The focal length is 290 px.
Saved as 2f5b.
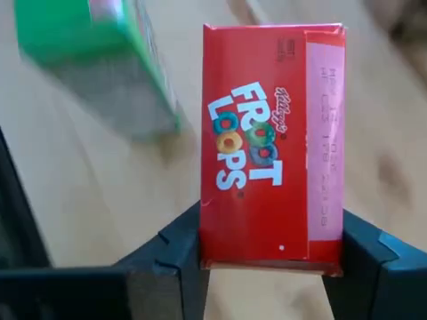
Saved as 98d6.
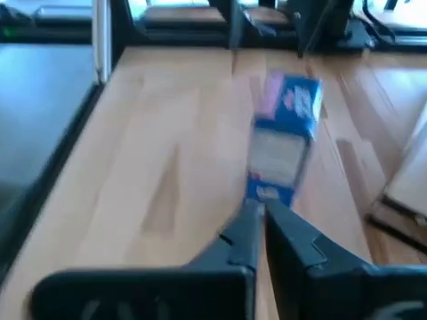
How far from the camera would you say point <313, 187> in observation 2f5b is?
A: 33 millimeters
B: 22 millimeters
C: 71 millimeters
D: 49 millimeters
C

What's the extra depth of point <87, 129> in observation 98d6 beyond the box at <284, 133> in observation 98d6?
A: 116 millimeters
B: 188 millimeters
B

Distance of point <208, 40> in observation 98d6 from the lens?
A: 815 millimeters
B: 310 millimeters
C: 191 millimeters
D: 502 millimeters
D

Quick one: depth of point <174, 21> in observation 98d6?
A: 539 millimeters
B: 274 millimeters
A

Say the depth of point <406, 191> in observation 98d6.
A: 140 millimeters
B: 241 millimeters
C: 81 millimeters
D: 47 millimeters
B

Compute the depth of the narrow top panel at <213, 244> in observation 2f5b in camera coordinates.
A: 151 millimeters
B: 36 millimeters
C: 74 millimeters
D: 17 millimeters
C

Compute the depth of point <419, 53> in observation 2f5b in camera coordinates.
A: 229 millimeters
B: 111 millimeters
A

